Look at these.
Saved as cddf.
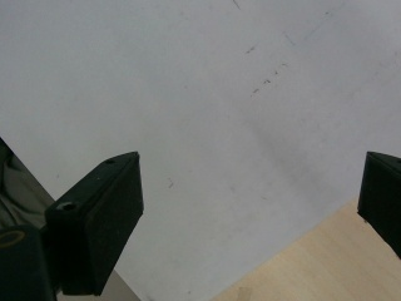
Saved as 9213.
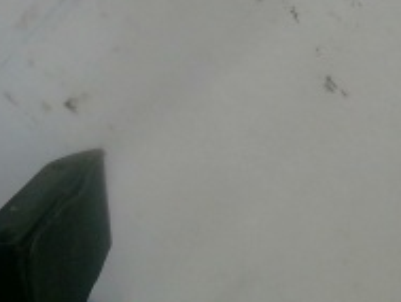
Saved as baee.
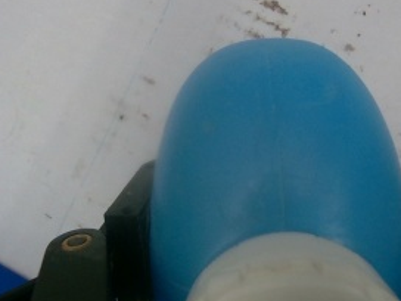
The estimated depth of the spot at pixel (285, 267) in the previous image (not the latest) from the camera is 11 inches.
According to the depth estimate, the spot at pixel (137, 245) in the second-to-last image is 11 inches from the camera.
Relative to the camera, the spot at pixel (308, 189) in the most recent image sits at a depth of 3 inches.
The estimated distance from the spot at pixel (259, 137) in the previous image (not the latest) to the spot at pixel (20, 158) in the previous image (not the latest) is 5 inches.
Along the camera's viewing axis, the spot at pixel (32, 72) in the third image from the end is 10 inches out.
